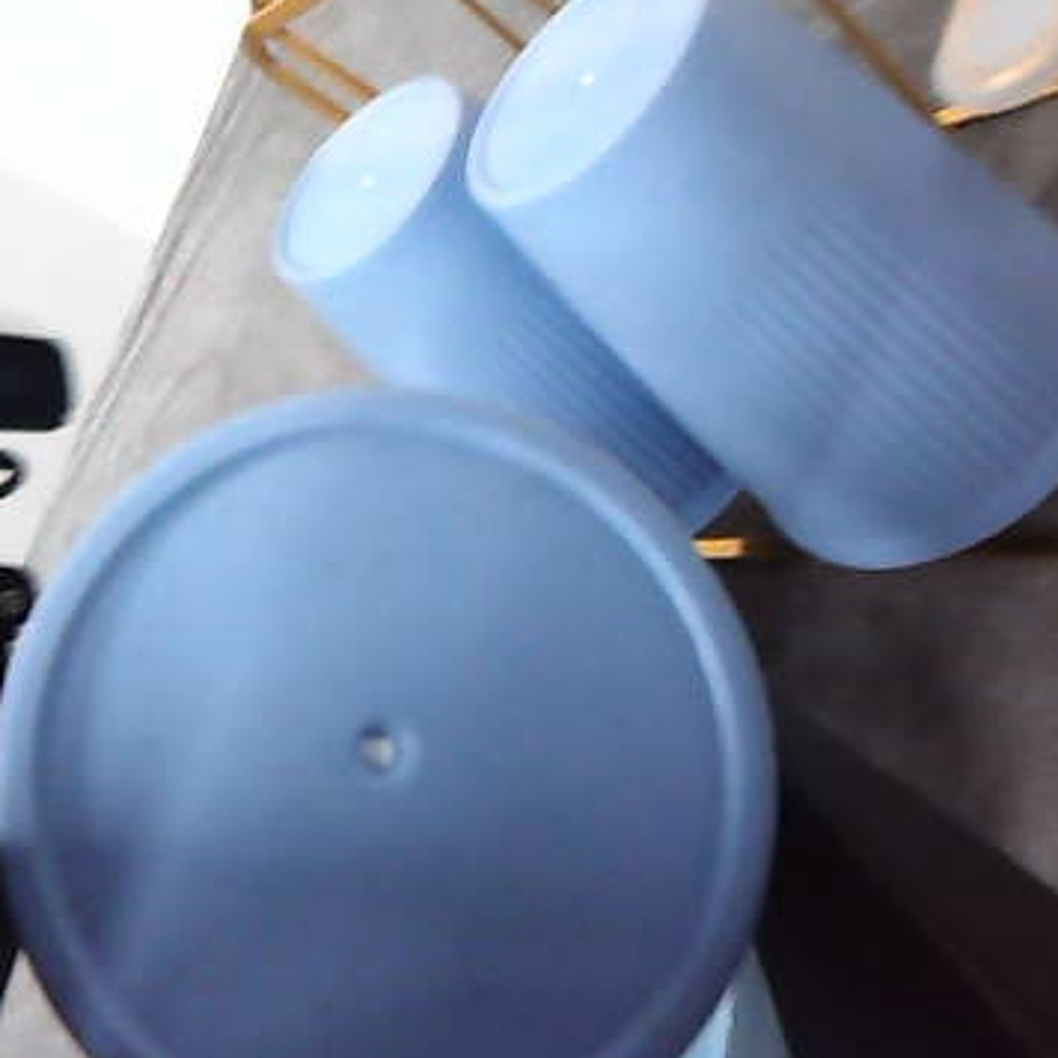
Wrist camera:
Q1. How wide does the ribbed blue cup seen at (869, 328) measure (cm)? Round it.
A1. About 7 centimetres

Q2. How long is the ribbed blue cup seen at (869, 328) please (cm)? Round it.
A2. About 12 centimetres

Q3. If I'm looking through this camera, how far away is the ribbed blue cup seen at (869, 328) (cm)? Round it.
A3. About 23 centimetres

